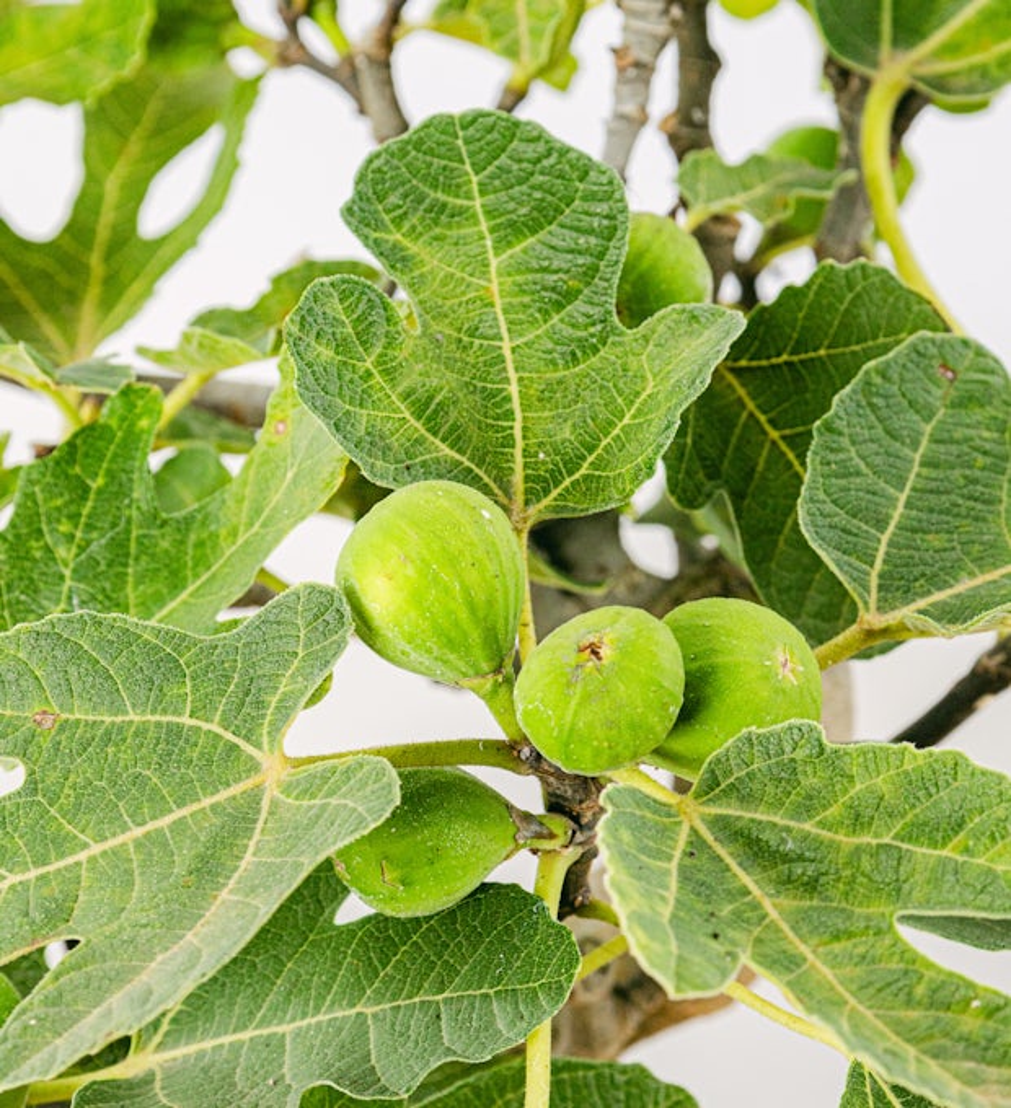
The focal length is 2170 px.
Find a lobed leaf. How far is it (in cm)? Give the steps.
Position in the image: (354, 1004)
Edge pixels: (75, 1102), (574, 945)
Size in pixels = sqrt((574 - 75)^2 + (1102 - 945)^2) = 523 px
Real size: about 11.4 cm
Distance = focal length * real size / size in pixels = 2170 * 11.4 / 523 = 47.3 cm
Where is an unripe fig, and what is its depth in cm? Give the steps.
Position in the image: (436, 582)
Edge pixels: (397, 491), (480, 683)
Size in pixels = sqrt((480 - 397)^2 + (683 - 491)^2) = 209 px
Real size: about 4.1 cm
Distance = focal length * real size / size in pixels = 2170 * 4.1 / 209 = 42.6 cm
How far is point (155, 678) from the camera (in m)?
0.450
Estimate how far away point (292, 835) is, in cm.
42.0
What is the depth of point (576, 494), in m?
0.483
